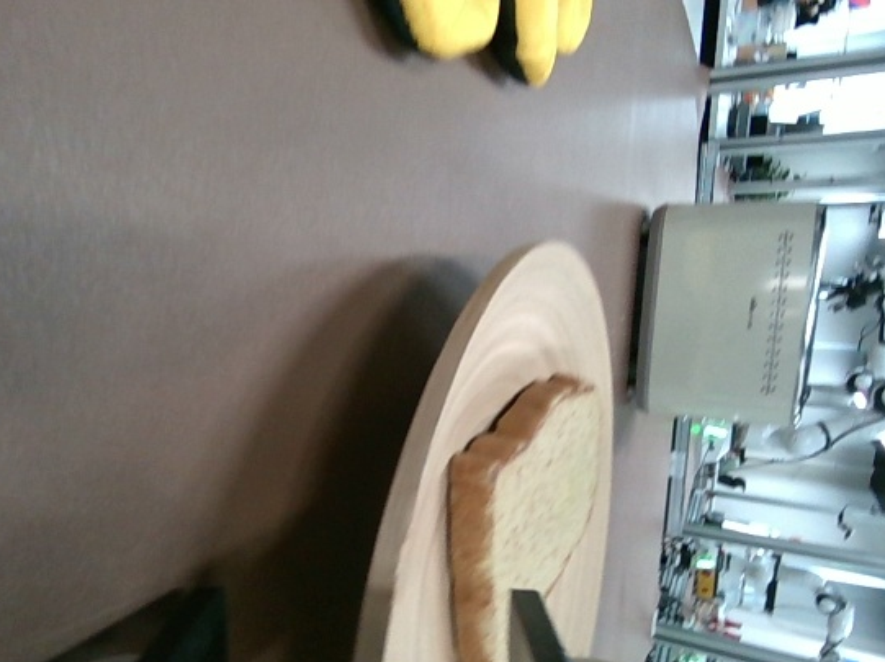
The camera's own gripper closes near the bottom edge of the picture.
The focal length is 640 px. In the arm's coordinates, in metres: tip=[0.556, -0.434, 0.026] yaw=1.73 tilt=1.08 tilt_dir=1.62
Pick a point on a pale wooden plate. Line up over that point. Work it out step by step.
Pale wooden plate: pixel (529, 326)
Spot straight below the gripper: (268, 611)
Gap right in the image ≈ 0.134 m
Gap up in the image ≈ 0.073 m
Image right, in the arm's axes = (cos(yaw), sin(yaw)) = (cos(1.73), sin(1.73)) = (-0.159, 0.987)
Image up, in the arm's axes = (-sin(yaw), cos(yaw)) = (-0.987, -0.159)
Move = gap right × image right + gap up × image up = 0.134 × (-0.159, 0.987) + 0.073 × (-0.987, -0.159) = (-0.093, 0.121) m
Target = tip + move = (0.556, -0.434) + (-0.093, 0.121) = (0.463, -0.313) m
Distance to move = √((-0.093)² + 0.121²) = 0.153 m
Already lined up (within 0.02 m)? 0.153 ≥ 0.02, so no
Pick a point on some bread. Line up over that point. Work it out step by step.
Bread: pixel (522, 483)
Spot straight below the gripper: (268, 611)
Gap right in the image ≈ 0.115 m
Gap up in the image ≈ 0.010 m
Image right, in the arm's axes = (cos(yaw), sin(yaw)) = (cos(1.73), sin(1.73)) = (-0.159, 0.987)
Image up, in the arm's axes = (-sin(yaw), cos(yaw)) = (-0.987, -0.159)
Move = gap right × image right + gap up × image up = 0.115 × (-0.159, 0.987) + 0.010 × (-0.987, -0.159) = (-0.028, 0.112) m
Target = tip + move = (0.556, -0.434) + (-0.028, 0.112) = (0.528, -0.322) m
Distance to move = √((-0.028)² + 0.112²) = 0.115 m
Already lined up (within 0.02 m)? 0.115 ≥ 0.02, so no
